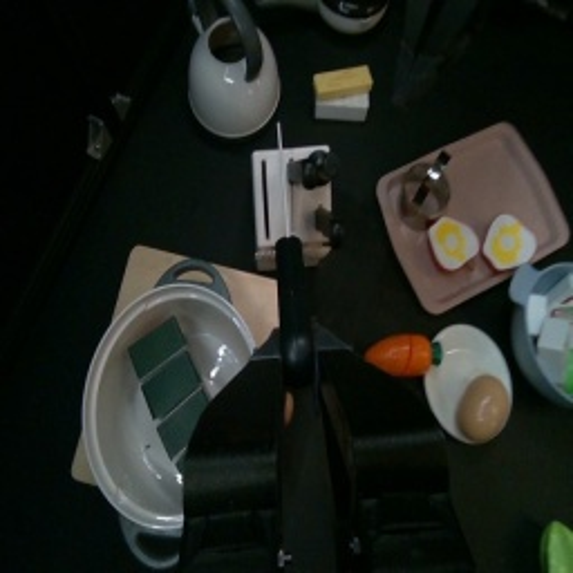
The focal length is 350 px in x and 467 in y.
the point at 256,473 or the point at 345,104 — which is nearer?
the point at 256,473

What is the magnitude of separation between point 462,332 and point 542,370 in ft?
0.26

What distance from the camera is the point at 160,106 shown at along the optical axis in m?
0.46

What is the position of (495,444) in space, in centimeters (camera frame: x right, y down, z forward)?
(22.3, 12.5, 37.3)

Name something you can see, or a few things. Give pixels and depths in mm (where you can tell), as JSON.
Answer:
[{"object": "lidded pot", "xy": [166, 381], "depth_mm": 236}, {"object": "cleaver", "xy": [292, 280]}, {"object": "pink tray", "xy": [520, 171], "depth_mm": 445}, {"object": "kettle", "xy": [233, 81], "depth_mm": 406}, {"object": "holder", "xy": [274, 202]}]

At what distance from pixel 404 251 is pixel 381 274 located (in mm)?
33

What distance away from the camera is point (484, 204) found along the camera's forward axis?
436 millimetres

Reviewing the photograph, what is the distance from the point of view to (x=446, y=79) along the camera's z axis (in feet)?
1.58

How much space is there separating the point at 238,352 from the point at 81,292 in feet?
0.80

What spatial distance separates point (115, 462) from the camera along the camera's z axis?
0.740 ft

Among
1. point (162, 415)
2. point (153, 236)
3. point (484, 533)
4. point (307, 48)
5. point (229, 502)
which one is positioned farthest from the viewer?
point (307, 48)

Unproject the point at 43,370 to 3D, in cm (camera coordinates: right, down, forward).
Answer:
(-26.8, 6.7, 38.1)

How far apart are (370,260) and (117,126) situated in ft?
1.09

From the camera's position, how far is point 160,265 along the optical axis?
11.80 inches

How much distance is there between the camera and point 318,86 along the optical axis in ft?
1.42

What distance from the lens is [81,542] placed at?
34.6 centimetres

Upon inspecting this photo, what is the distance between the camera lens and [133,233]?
41.9cm

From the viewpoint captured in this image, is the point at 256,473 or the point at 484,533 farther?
the point at 484,533
